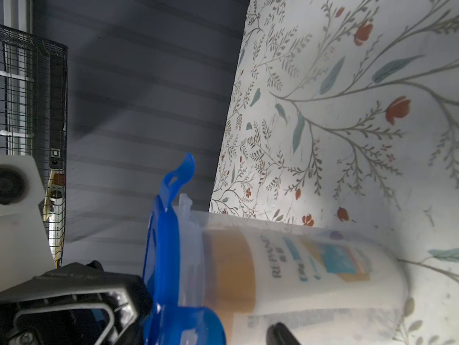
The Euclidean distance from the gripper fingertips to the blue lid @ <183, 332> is 15 mm.
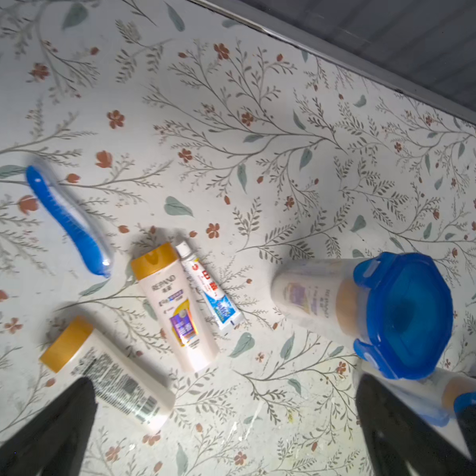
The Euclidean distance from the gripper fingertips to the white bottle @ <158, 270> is 164 mm.
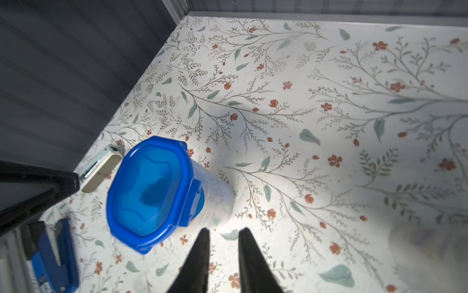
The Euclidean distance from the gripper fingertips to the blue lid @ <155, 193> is 74 mm.
